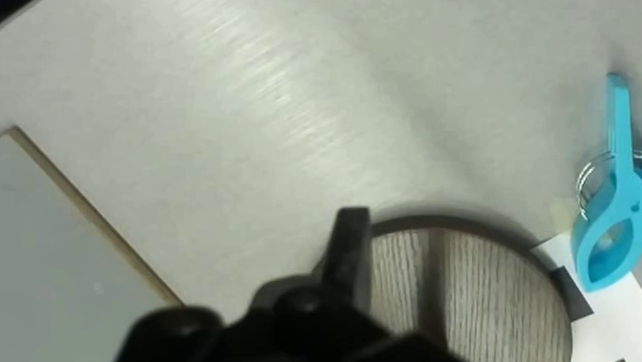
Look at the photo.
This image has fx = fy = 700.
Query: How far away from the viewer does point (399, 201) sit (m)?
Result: Roughly 0.394 meters.
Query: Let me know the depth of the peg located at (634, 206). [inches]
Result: Roughly 13.8 inches from the viewpoint.
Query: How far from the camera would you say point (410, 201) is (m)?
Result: Roughly 0.393 meters from the viewpoint.
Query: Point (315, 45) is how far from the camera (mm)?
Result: 361 millimeters from the camera.
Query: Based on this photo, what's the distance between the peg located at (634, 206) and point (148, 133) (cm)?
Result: About 26.7 centimeters, straight-line.
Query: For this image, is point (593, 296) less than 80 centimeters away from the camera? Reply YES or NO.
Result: YES
